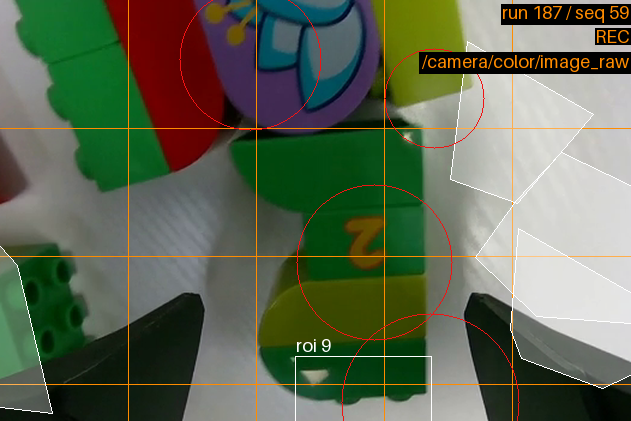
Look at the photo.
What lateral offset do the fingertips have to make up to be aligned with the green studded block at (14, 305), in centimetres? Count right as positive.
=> -8.8
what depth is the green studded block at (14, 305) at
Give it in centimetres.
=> 13.0
